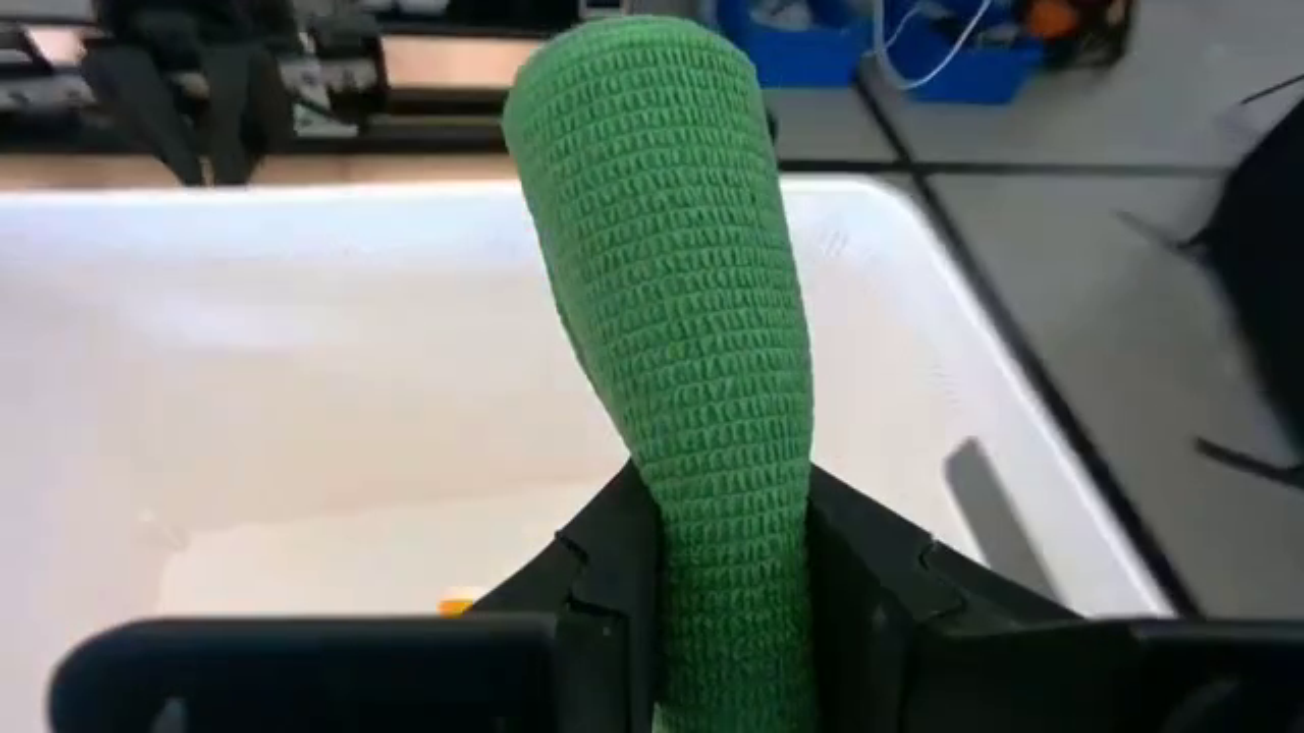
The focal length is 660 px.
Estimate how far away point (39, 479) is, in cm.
25.8
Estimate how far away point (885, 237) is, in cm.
25.5
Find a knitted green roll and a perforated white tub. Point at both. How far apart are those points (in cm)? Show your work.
Knitted green roll: pixel (636, 110), depth ~ 8.5 cm
Perforated white tub: pixel (310, 438), depth ~ 30.7 cm
Offset across the image ~ 17.1 cm
Depth offset = 30.7 - 8.5 = 22.2 cm
Straight-line distance = sqrt(offset across the image**2 + depth offset**2) = sqrt(17.1**2 + 22.2**2) = 28.0 cm
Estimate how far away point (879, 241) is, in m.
0.256
